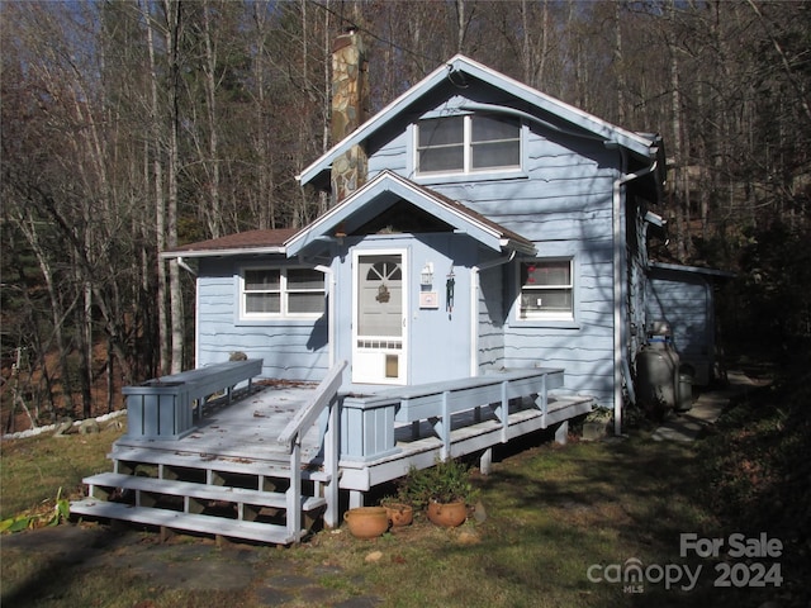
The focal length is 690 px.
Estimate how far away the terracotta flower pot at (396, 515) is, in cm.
638.7
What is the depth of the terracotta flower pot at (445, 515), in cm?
634.8
